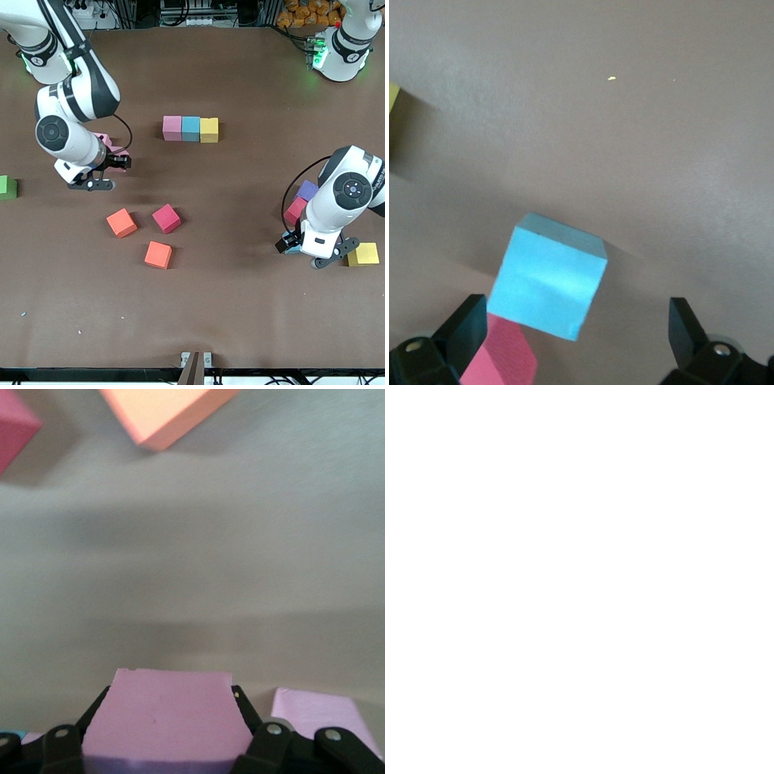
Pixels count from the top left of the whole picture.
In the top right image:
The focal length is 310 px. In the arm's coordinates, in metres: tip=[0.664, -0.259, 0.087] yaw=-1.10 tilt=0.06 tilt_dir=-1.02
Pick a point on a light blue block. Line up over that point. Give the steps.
Light blue block: pixel (549, 276)
Spot straight below the gripper: (578, 289)
Error right in the image ≈ -0.017 m
Error up in the image ≈ 0.010 m
Image right, in the arm's axes = (cos(yaw), sin(yaw)) = (cos(-1.10), sin(-1.10)) = (0.454, -0.891)
Image up, in the arm's axes = (-sin(yaw), cos(yaw)) = (0.891, 0.454)
Move = error right × image right + error up × image up = -0.017 × (0.454, -0.891) + 0.010 × (0.891, 0.454) = (0.001, 0.020) m
Target = tip + move = (0.664, -0.259) + (0.001, 0.020) = (0.665, -0.239) m
Distance to move = √(0.001² + 0.020²) = 0.02002 m
Lined up before the move (within 0.02 m)? 0.02002 ≥ 0.02, so no
